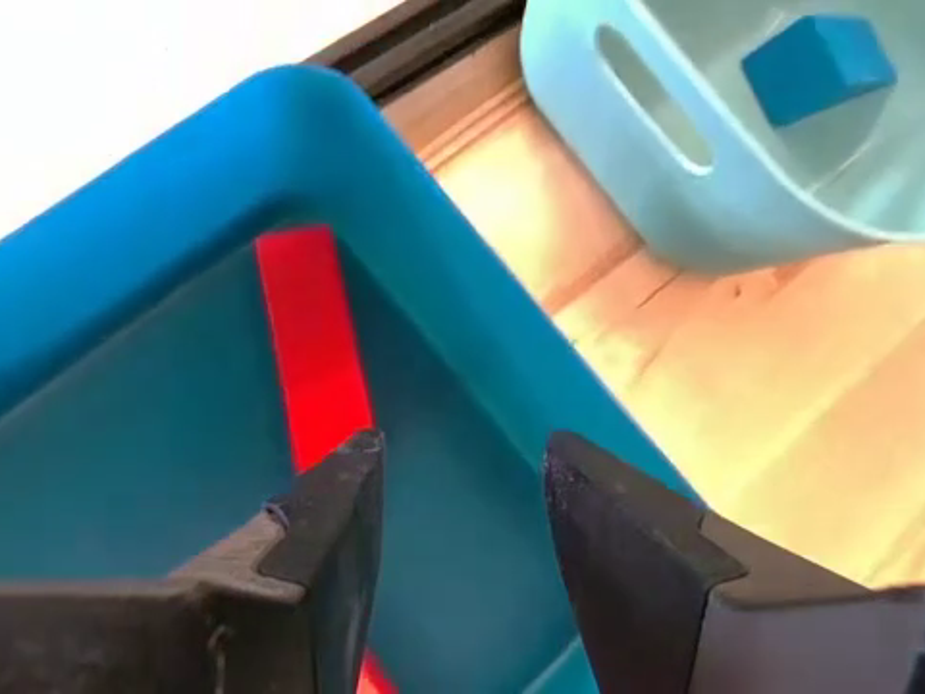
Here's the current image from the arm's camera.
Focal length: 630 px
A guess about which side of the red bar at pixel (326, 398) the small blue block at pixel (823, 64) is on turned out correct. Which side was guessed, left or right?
right
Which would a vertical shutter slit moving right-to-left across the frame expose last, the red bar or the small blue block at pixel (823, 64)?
the red bar
